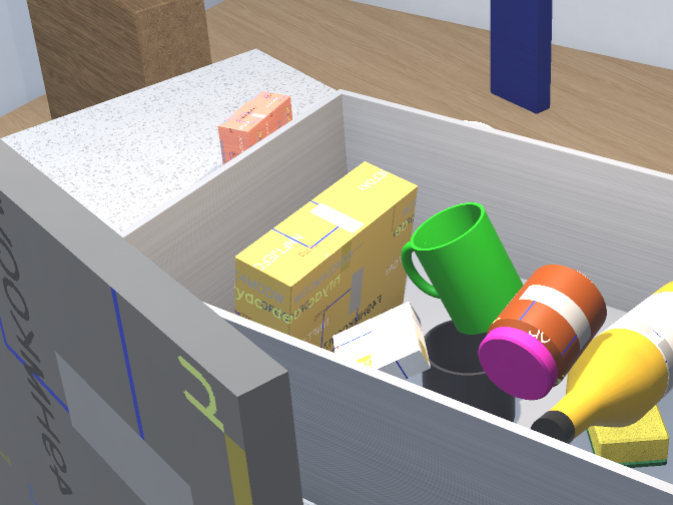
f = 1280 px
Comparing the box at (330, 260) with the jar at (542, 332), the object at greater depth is the box.
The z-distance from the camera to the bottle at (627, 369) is 103.9cm.
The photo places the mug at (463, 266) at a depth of 111.9cm.
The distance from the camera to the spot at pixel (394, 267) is 129.5cm.
